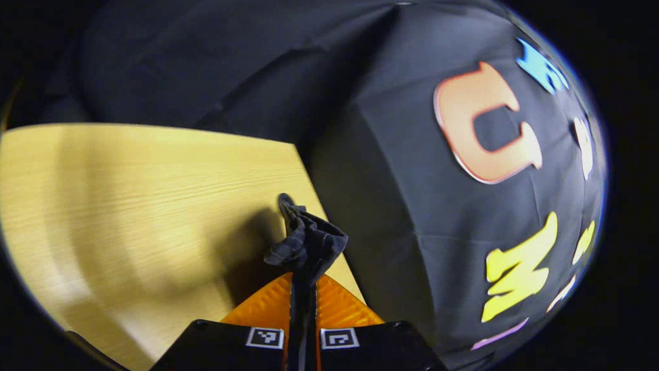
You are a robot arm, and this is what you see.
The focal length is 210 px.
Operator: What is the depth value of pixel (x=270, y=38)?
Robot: 36 cm
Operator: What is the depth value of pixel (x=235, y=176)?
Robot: 27 cm
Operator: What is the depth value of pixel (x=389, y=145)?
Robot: 41 cm
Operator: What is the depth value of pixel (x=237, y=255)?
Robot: 21 cm
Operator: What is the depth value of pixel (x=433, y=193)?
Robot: 40 cm
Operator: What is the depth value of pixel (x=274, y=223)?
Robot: 30 cm
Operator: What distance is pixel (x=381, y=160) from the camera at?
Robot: 42 cm
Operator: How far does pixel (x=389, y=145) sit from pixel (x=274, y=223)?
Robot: 29 cm
